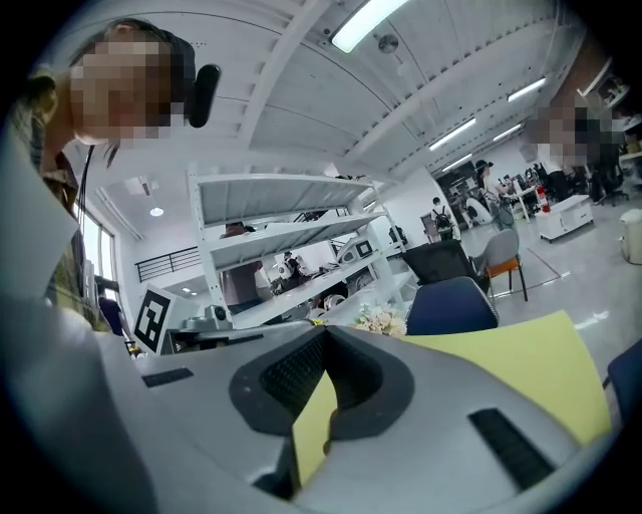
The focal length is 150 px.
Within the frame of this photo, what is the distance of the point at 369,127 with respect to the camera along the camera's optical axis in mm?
2131

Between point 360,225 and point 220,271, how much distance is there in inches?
67.89

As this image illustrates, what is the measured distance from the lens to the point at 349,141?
2.34 metres

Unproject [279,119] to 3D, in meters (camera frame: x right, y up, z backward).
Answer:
(-0.568, 1.630, -1.477)

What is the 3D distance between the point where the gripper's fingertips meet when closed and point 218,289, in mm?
729

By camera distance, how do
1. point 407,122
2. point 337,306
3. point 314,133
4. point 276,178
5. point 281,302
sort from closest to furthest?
point 281,302 → point 276,178 → point 337,306 → point 314,133 → point 407,122

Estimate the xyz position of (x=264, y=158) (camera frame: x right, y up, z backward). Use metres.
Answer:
(-0.809, 1.245, -1.743)

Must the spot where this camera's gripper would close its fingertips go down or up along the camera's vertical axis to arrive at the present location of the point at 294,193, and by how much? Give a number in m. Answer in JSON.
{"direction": "up", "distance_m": 0.615}

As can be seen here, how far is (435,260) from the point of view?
3.051 ft

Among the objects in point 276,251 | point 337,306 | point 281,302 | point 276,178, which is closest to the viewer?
point 281,302

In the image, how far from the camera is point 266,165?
1.90m

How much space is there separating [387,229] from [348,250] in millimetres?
4724

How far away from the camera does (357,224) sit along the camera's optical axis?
1861 millimetres

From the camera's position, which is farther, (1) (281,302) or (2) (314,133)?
(2) (314,133)

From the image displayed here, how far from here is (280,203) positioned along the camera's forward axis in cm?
145.3

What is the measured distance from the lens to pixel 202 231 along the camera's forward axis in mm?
646

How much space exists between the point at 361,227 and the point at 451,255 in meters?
1.51

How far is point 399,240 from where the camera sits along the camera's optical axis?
1.84m

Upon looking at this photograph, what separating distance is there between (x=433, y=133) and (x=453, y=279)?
4129 millimetres

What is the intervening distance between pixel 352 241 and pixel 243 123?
180.9cm

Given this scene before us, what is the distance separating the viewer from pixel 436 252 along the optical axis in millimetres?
882

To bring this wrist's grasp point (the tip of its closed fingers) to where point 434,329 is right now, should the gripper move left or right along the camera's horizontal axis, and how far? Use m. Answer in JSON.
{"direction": "right", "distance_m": 0.510}

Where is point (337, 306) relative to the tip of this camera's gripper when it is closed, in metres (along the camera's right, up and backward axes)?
(0.146, -0.571, -1.553)

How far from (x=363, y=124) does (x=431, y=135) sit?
220.9cm

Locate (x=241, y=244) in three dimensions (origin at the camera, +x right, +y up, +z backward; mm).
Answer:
(-465, 41, -774)

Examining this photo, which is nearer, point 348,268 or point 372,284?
point 348,268

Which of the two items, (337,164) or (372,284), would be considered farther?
(337,164)
